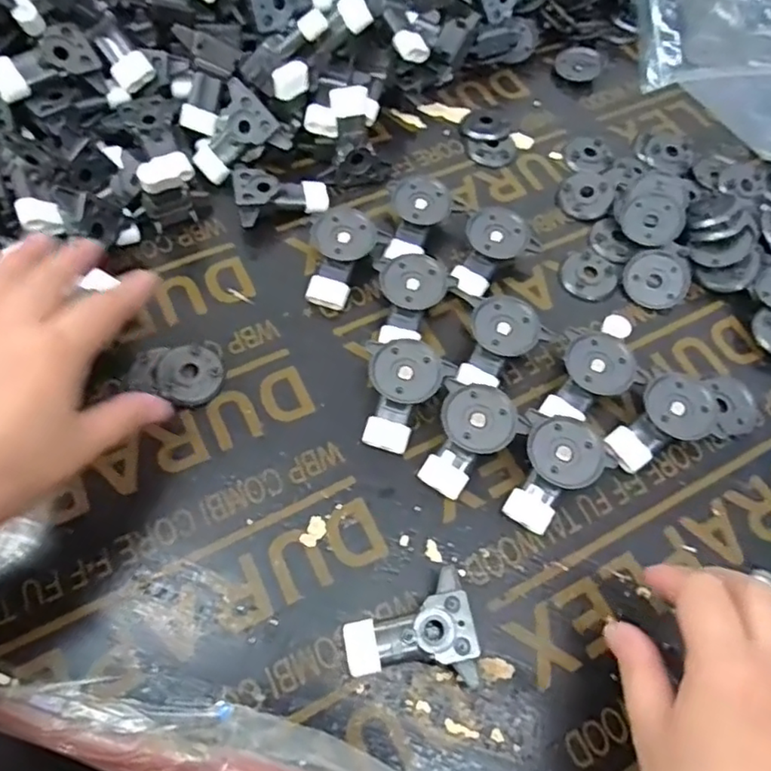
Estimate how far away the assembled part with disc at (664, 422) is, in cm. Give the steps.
Opposite edges: (605, 446), (712, 391)
Real size ≈ 7.4 cm
Apparent size = √((712 - 605)² + (446 - 391)²) = 120 px
Focal length ≈ 600 px
Depth = focal length · real size / apparent size = 600 · 7.4 / 120 = 37.0 cm
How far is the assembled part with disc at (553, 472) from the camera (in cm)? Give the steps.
Opposite edges: (591, 427), (504, 515)
Real size ≈ 7.3 cm
Apparent size = √((591 - 504)² + (515 - 427)²) = 124 px
Depth = focal length · real size / apparent size = 600 · 7.3 / 124 = 35.3 cm
